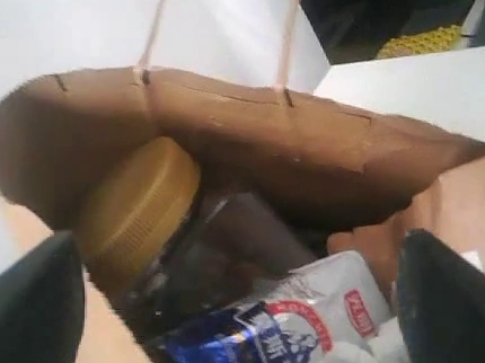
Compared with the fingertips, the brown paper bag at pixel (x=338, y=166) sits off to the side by 0.048 meters right.
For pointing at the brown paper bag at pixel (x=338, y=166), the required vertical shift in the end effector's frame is down.
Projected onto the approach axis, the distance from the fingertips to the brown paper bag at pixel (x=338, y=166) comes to 0.140 meters.
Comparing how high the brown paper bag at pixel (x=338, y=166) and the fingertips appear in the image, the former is higher.
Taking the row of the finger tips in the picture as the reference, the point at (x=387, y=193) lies above it.
